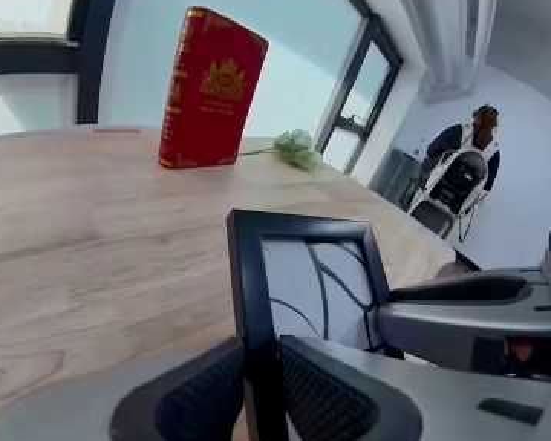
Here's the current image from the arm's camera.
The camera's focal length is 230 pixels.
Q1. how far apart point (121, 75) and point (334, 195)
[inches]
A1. 34.4 in

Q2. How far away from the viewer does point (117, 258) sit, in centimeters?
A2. 19.7 cm

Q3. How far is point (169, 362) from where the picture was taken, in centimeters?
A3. 7.5 cm

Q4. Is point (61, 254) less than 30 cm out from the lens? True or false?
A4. true

